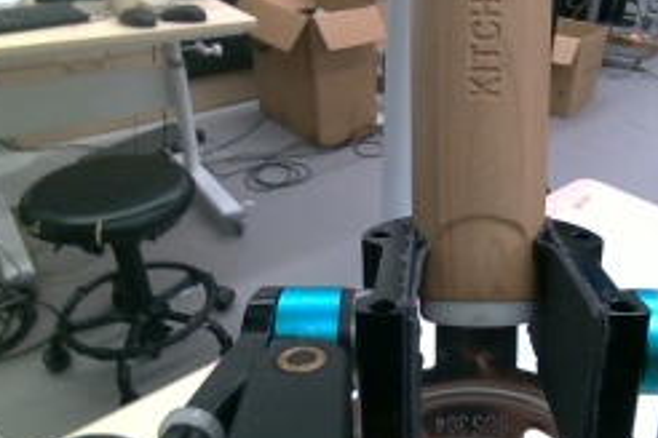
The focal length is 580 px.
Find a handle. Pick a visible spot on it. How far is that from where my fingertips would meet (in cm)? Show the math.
Where the fingertips would meet: pixel (473, 273), depth ~ 11.2 cm
Handle: pixel (482, 121), depth ~ 9.9 cm
Ahead = object depth - fingertip depth = 9.9 - 11.2 = -1.3 cm
Right of the fingertips ~ 0.0 cm
Down from the fingertips ~ -2.7 cm
Straight-line distance = sqrt(ahead**2 + right**2 + down**2) = sqrt((-1.3)**2 + 0.0**2 + (-2.7)**2) = 3.0 cm
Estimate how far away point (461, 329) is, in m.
0.10
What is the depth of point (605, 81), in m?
3.35
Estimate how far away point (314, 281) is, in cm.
160.5
